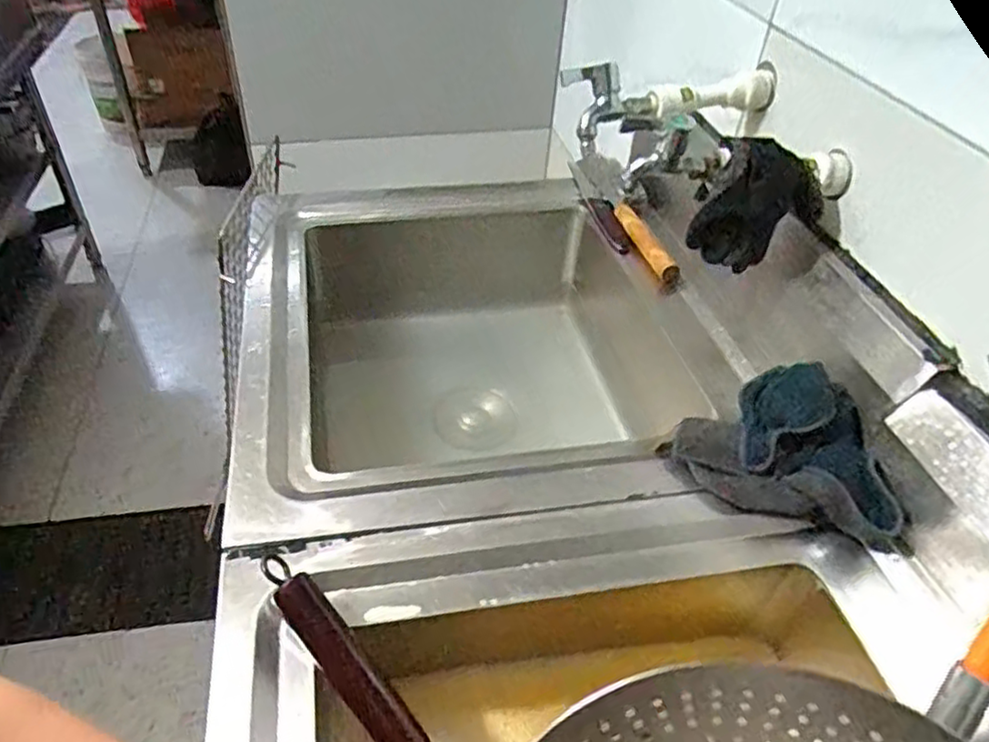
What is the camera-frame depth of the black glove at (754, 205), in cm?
74.7
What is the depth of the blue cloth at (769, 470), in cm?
61.5
